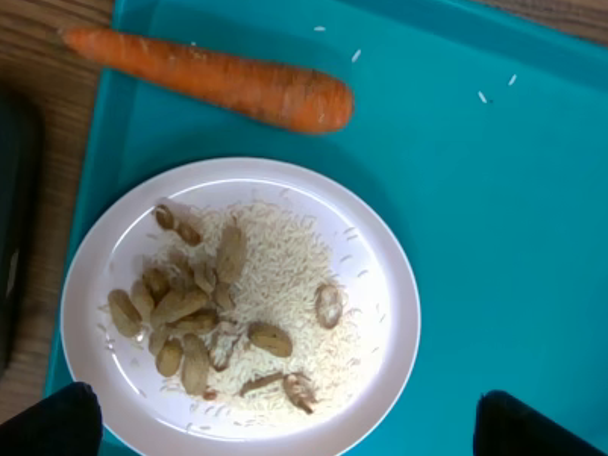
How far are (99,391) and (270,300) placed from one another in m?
0.107

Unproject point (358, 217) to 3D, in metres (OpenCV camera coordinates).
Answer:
(0.027, -0.005, 0.252)

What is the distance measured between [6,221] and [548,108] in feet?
0.895

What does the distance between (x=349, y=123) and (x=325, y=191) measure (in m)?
0.037

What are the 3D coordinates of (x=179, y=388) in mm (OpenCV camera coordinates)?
(-71, 92, 277)

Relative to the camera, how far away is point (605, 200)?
276 mm

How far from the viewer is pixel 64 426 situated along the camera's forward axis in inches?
3.13

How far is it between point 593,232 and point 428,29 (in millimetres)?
148

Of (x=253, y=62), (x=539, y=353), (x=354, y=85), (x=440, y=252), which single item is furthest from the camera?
(x=539, y=353)

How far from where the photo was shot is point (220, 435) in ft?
0.943

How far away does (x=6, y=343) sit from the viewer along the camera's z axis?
25.7cm

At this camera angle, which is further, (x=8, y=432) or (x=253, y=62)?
(x=253, y=62)

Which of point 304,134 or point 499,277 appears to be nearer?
point 304,134

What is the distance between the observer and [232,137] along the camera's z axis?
0.812 ft

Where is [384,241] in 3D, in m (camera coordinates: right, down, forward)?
(0.041, 0.007, 0.252)

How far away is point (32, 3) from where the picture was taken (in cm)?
22.6

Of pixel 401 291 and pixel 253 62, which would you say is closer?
pixel 253 62

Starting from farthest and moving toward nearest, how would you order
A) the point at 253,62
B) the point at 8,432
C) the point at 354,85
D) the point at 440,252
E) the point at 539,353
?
the point at 539,353, the point at 440,252, the point at 354,85, the point at 253,62, the point at 8,432

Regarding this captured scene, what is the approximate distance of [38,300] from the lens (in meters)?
0.263

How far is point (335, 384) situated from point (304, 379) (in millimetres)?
20

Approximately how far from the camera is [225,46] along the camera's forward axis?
0.236m

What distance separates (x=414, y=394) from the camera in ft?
0.979

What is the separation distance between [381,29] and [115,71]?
127 mm
